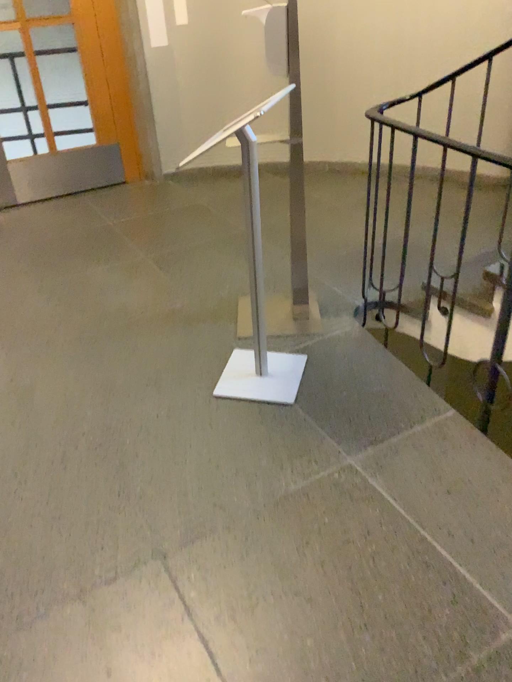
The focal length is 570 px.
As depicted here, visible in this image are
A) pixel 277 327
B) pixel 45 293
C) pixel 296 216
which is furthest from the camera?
pixel 45 293

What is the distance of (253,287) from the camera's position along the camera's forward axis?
6.74ft

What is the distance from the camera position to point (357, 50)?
409 cm

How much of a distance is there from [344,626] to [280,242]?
2302mm

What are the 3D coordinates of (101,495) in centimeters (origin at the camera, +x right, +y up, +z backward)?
(-50, -53, -185)

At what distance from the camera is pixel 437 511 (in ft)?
5.62

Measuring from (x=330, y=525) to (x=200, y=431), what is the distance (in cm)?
62

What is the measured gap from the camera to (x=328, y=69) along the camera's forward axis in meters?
4.23

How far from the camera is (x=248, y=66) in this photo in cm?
426

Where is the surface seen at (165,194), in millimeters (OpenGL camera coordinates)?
(-704, 1095, -4457)

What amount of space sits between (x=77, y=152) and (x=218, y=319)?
2409 millimetres

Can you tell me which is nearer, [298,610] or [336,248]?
[298,610]

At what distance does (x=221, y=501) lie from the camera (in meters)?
1.80

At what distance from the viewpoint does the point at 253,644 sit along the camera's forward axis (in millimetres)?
1399

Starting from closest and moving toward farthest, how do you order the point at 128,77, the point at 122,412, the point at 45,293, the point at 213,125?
the point at 122,412
the point at 45,293
the point at 128,77
the point at 213,125

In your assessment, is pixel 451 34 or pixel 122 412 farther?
pixel 451 34

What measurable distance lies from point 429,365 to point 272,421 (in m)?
0.67

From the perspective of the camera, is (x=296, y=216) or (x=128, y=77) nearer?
(x=296, y=216)

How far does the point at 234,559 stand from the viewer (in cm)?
161

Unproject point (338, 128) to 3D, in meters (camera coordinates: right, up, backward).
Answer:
(0.66, 1.62, -4.47)

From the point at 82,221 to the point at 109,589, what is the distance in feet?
9.97

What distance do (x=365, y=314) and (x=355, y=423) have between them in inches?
23.0

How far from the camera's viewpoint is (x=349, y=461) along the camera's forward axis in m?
1.91
